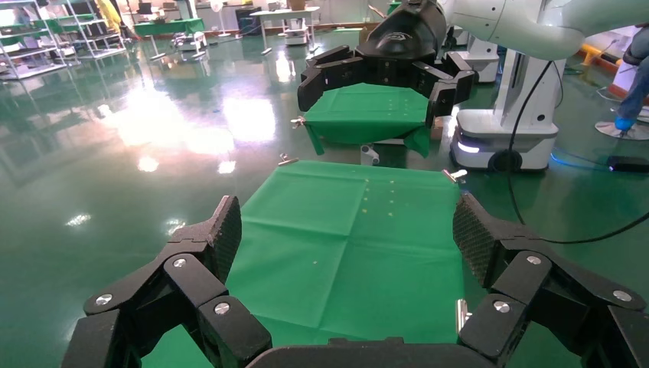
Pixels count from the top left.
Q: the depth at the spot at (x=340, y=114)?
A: The spot at (x=340, y=114) sits 154.2 cm from the camera.
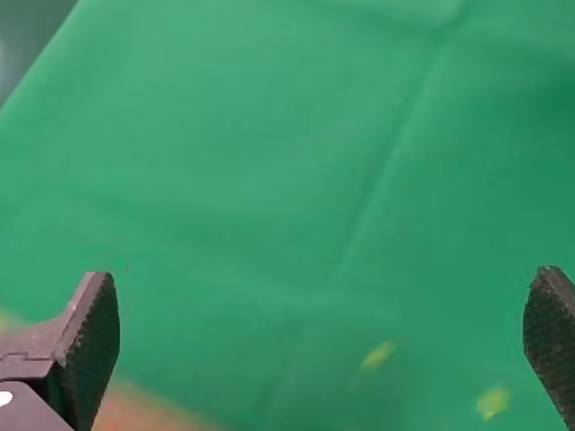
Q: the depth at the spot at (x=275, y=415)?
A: The spot at (x=275, y=415) sits 41.9 cm from the camera.
